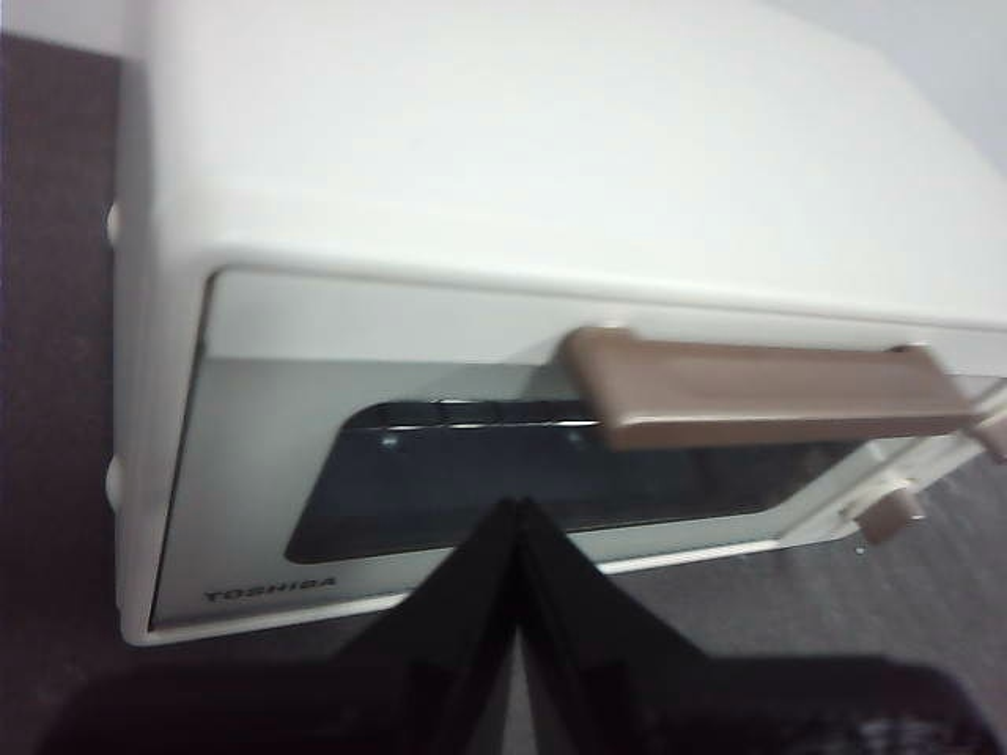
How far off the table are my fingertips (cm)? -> The drop is 19.0 cm.
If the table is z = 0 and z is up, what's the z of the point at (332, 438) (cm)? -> It's 15.0 cm up.
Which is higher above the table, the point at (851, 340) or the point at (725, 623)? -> It's the point at (851, 340).
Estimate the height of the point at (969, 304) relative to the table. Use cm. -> It's 21.1 cm up.
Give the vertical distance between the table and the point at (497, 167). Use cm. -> Its height is 21.1 cm.
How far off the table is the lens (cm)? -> The camera is at 29.2 cm.
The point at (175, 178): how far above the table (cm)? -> Its height is 21.0 cm.
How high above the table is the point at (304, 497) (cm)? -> It's 11.9 cm up.
